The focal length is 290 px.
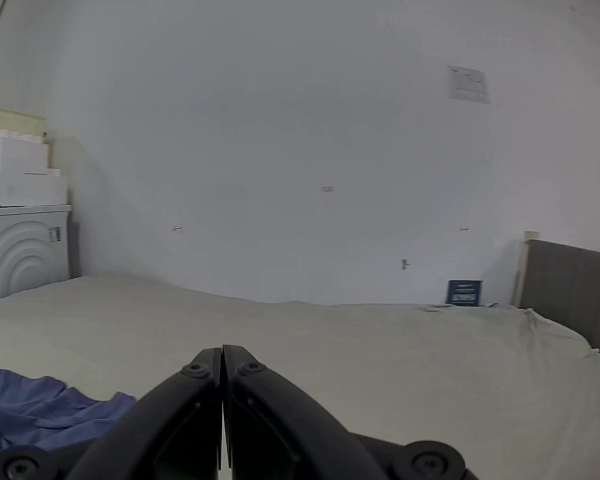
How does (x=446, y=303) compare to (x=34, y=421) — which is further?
(x=446, y=303)

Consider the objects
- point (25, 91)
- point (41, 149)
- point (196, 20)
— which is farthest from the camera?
point (25, 91)

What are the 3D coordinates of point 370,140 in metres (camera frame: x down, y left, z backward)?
(-0.398, -0.303, -1.130)

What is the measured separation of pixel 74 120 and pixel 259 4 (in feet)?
3.895

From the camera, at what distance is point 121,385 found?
456 millimetres

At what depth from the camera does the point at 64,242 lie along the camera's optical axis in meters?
1.087

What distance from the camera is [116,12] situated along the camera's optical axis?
42.11 inches

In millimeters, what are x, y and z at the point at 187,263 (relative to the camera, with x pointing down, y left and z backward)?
(109, 500, -1218)

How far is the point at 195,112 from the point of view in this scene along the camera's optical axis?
44.77 inches

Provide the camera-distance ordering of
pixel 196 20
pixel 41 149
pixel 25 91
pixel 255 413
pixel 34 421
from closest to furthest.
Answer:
pixel 255 413 < pixel 34 421 < pixel 41 149 < pixel 196 20 < pixel 25 91

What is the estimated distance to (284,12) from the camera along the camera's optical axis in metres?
1.064

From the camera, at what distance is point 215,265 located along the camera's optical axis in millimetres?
1212

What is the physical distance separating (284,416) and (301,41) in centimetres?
136.4

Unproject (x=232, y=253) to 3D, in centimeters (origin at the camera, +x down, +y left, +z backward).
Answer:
(6.0, 28.4, -120.3)

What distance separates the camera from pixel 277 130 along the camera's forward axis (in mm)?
1138

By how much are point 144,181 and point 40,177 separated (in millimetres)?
534

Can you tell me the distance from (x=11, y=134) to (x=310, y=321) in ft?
4.756

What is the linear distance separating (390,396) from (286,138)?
0.981 m

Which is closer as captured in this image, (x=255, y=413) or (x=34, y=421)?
(x=255, y=413)

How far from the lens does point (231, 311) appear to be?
98.9 centimetres

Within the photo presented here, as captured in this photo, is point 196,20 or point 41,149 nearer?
point 41,149

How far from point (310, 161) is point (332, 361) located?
765 mm

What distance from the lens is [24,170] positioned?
2.722ft
